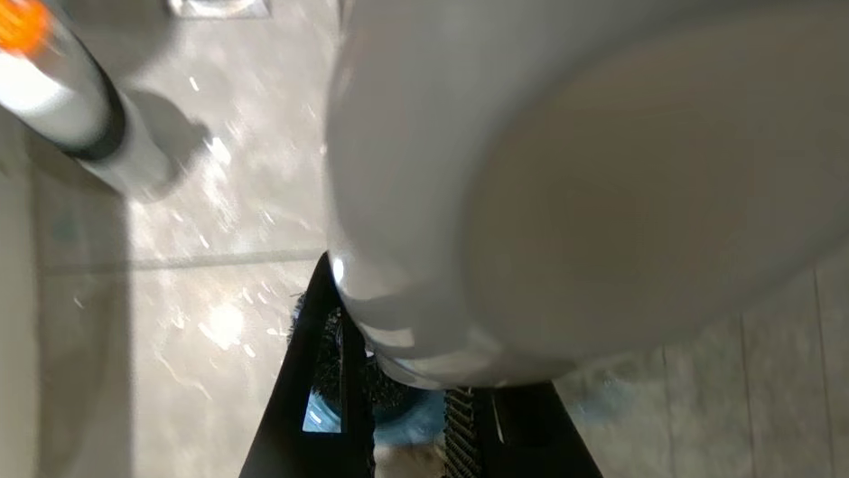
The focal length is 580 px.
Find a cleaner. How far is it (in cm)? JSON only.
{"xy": [35, 68], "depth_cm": 30.2}
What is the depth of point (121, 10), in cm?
56.5
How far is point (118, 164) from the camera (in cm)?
44.3
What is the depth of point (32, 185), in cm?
54.9
